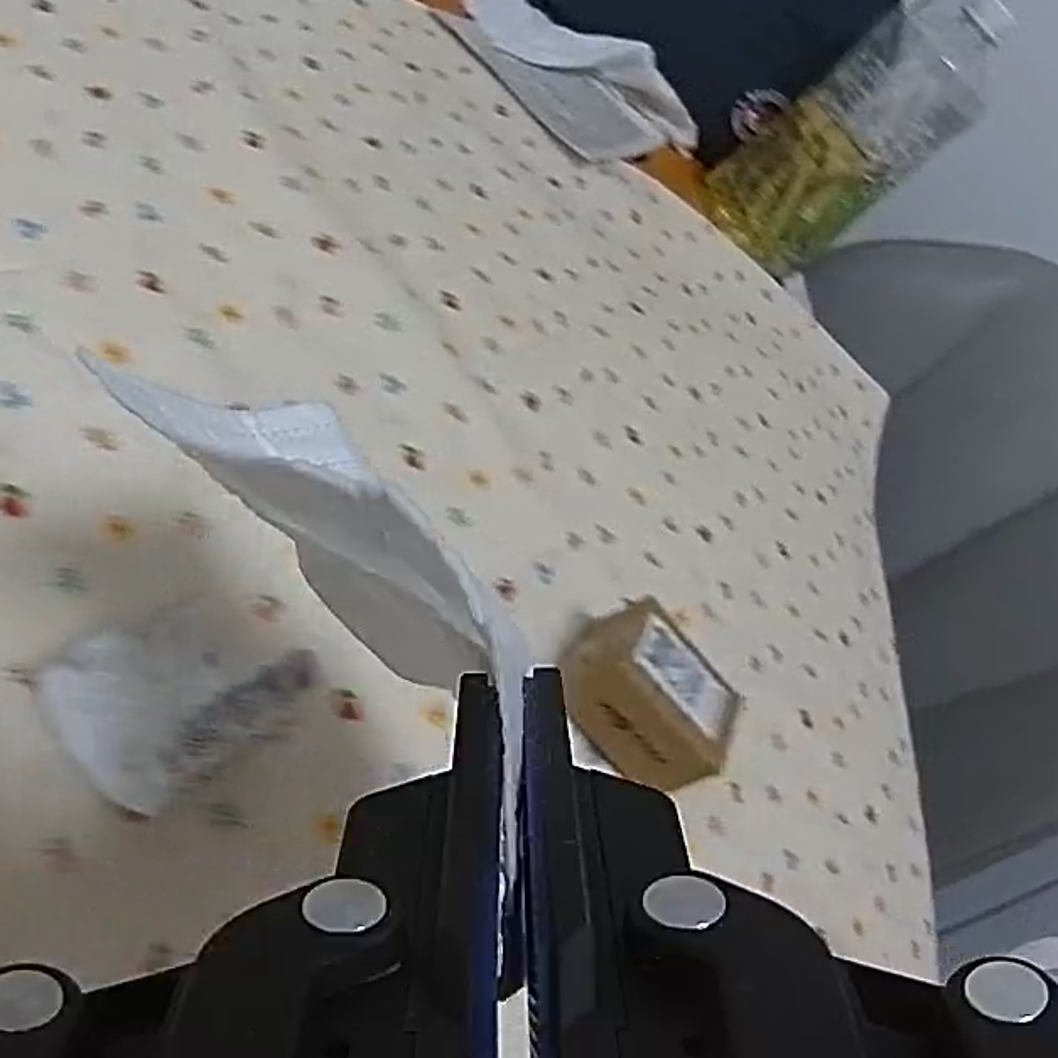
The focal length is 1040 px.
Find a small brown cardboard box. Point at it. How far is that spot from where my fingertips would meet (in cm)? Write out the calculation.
Where the fingertips would meet: pixel (497, 712), depth ~ 13.1 cm
Small brown cardboard box: pixel (645, 697), depth ~ 26.1 cm
Forward = object depth - fingertip depth = 26.1 - 13.1 = 13.0 cm
Right of the fingertips ~ 3.8 cm
Down from the fingertips ~ 3.1 cm
Distance = sqrt(forward**2 + right**2 + down**2) = sqrt(13.0**2 + 3.8**2 + 3.1**2) = 13.9 cm
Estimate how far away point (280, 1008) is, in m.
0.065
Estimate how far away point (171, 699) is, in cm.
20.0
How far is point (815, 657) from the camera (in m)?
0.391
